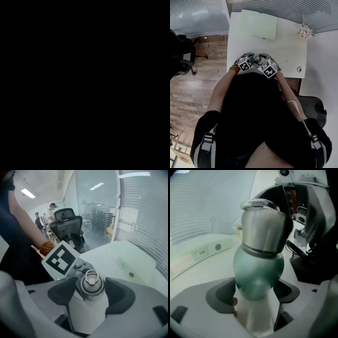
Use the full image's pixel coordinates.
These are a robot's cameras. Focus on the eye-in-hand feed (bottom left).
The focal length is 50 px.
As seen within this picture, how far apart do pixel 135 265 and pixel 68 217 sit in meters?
0.820

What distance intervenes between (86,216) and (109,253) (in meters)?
0.895

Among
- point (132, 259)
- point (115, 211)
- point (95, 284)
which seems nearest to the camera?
point (95, 284)

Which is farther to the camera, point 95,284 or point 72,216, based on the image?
point 72,216

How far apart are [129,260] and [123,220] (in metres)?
0.354

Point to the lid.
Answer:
(91,285)

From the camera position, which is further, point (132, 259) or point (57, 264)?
point (132, 259)

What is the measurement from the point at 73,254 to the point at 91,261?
0.636ft

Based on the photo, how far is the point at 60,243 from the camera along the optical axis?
0.342 ft

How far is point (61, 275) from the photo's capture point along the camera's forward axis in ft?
0.332

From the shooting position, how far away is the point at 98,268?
0.256 metres

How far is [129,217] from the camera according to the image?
0.241 m

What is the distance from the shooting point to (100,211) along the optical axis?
1.562ft

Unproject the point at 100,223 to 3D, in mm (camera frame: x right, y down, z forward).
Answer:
(219, -410, 575)

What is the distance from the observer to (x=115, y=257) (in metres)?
0.253

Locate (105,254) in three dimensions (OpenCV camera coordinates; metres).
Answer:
(0.151, 0.004, 0.322)

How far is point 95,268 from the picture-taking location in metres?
0.257

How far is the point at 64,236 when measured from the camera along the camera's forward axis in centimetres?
78.9
